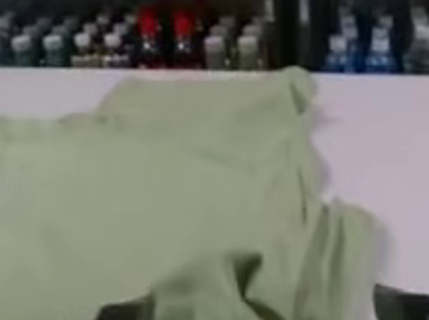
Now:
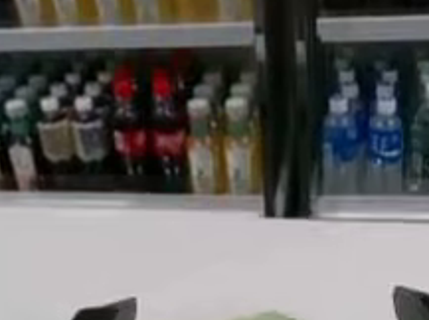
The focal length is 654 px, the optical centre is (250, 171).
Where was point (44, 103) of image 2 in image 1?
[77, 38]
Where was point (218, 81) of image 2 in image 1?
[232, 23]
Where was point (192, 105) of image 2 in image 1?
[209, 41]
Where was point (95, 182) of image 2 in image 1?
hidden
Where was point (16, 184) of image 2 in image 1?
hidden
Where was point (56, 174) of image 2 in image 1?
hidden
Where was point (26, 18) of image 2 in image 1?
out of view
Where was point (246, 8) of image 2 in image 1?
out of view
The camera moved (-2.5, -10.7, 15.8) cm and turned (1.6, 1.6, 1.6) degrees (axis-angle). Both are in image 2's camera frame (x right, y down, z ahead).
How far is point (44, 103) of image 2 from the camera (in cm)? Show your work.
In image 1: (77, 38)
Lens distortion: small
Corrected for the turn = (77, 38) rotated by (-1.6, -1.6, -1.6) degrees = (55, 61)
Disparity in y = 61 - 103 = -42 px
Pixels from centre = 61 - 171 = -110 px
Depth = (focal length * move down - pixels from centre * move ahead) / disparity = (654 * (-10.7) - (-110) * 15.8) / (-42) = (-6997.8 - (-1738)) / (-42) = -5259.8 / (-42) = 125.2 cm
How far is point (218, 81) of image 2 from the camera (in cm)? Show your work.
In image 1: (232, 23)
Lens distortion: small
Corrected for the turn = (232, 23) rotated by (-1.6, -1.6, -1.6) degrees = (210, 43)
Disparity in y = 43 - 81 = -38 px
Pixels from centre = 43 - 171 = -128 px
Depth = (focal length * move down - pixels from centre * move ahead) / disparity = (654 * (-10.7) - (-128) * 15.8) / (-38) = (-6997.8 - (-2022.4)) / (-38) = -4975.4 / (-38) = 130.9 cm
